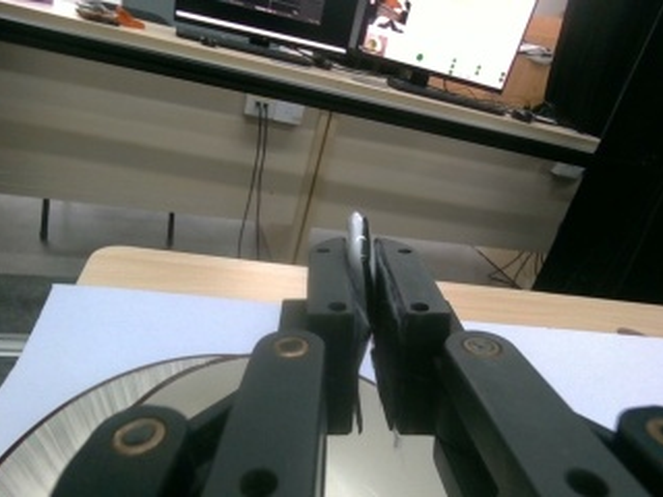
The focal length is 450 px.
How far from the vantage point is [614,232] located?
136.4 cm

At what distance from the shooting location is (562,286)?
1452 mm

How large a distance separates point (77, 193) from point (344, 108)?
0.77 metres

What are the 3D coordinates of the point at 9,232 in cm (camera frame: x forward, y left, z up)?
(139.1, 102.8, 5.0)

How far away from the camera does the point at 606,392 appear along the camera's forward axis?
1.123 ft

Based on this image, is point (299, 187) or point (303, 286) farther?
point (299, 187)

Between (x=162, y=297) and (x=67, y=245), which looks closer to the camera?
(x=162, y=297)

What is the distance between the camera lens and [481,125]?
1.13 meters

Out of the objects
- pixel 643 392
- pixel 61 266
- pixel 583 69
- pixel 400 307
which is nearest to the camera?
pixel 400 307

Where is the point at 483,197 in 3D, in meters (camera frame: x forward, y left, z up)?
(1.641, -0.548, 0.183)

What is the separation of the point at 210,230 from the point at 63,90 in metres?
0.67

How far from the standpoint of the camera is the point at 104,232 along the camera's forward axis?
60.34 inches

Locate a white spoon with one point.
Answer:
[355, 243]

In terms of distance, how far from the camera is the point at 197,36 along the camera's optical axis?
1.29 m

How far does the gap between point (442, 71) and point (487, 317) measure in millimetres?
1439

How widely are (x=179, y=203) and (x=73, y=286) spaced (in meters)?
1.06

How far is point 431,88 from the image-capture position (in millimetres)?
1720

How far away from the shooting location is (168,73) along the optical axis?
0.88 metres
